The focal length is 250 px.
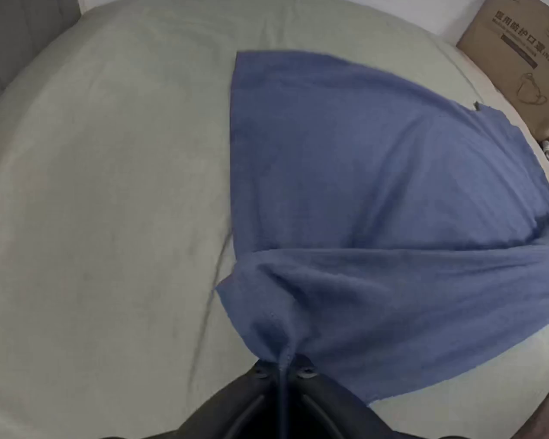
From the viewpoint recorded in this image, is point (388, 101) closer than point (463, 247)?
No

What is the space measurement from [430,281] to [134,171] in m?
0.266

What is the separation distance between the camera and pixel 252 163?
21.7 cm

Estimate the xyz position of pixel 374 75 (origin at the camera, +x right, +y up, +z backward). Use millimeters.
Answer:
(132, 202, -286)

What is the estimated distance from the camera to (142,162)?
19.1 centimetres

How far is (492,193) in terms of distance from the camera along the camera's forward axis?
24.6cm

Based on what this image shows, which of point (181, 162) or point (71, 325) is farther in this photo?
point (181, 162)

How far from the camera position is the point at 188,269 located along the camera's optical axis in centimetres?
15.7

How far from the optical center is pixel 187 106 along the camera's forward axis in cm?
22.9

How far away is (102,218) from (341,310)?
19.1 cm

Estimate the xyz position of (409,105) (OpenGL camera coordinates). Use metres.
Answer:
(0.180, 0.162, -0.285)

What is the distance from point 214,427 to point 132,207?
0.545 feet

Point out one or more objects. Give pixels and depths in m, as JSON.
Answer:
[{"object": "shirt", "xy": [384, 215], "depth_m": 0.209}]

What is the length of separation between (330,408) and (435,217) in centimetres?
21.8

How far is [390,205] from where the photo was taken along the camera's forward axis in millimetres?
215

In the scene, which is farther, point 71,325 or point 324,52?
point 324,52

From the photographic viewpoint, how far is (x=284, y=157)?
22.4 cm

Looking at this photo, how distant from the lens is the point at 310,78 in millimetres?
273
